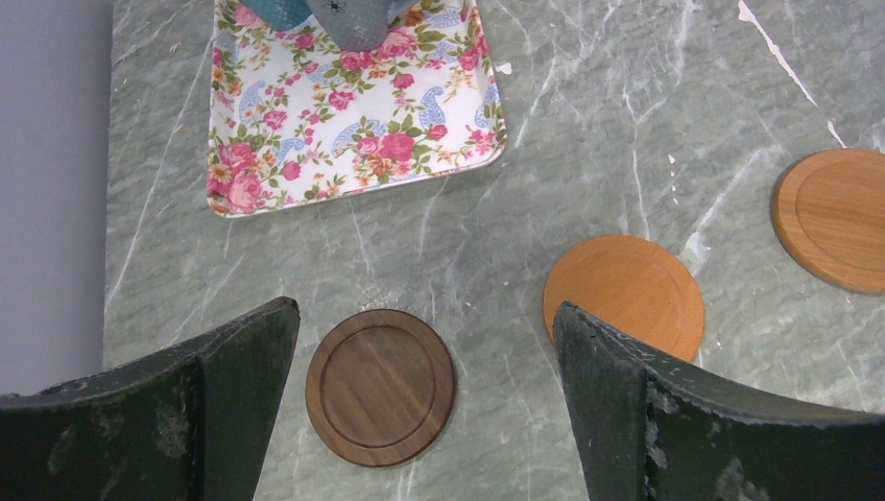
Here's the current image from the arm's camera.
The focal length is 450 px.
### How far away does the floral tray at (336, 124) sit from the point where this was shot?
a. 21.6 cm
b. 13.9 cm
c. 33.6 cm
c

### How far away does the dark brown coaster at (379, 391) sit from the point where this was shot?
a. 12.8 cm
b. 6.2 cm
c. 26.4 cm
c

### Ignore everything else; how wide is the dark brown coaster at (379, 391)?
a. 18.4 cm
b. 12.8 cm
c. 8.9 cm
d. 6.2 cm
c

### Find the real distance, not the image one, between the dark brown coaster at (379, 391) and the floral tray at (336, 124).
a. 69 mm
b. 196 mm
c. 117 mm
b

